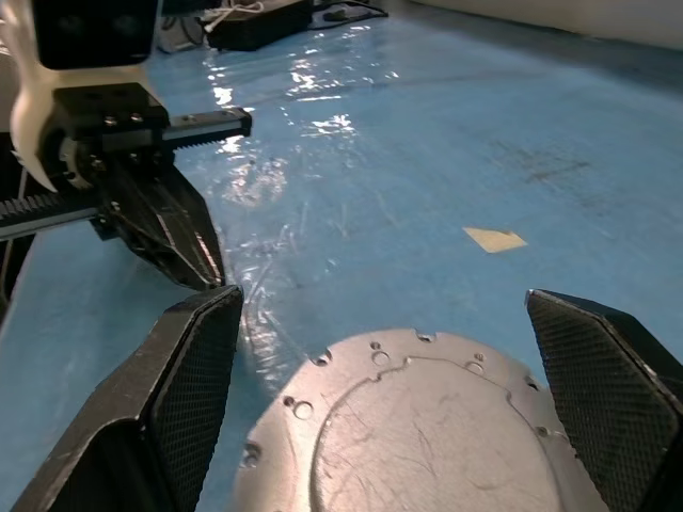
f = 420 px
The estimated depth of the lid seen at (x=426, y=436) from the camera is 8.5 cm.
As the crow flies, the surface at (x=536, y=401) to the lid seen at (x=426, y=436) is 2.6 cm.
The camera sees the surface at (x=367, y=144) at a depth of 38.6 cm.
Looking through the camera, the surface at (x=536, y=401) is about 9.1 cm away.
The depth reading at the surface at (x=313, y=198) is 31.8 cm.
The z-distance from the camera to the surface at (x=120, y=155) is 17.1 cm.
